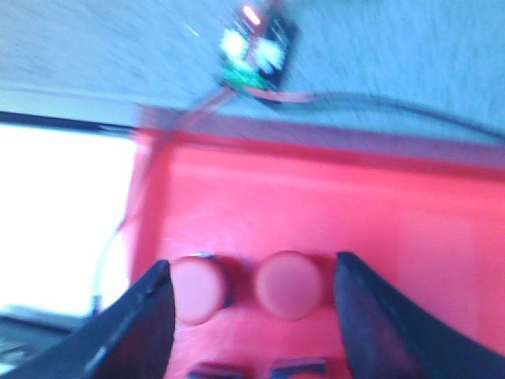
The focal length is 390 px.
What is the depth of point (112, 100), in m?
0.223
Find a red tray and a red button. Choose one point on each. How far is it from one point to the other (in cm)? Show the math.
Red tray: at (241, 199), depth ≈ 30.3 cm
Red button: at (288, 280), depth ≈ 21.7 cm
Gap in the image plane ≈ 5.0 cm
Depth gap = 30.3 − 21.7 = 8.6 cm
Total distance = √(gap in the image plane² + depth gap²) = √(5.0² + 8.6²) = 9.9 cm
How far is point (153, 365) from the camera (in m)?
0.093
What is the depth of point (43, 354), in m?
0.069
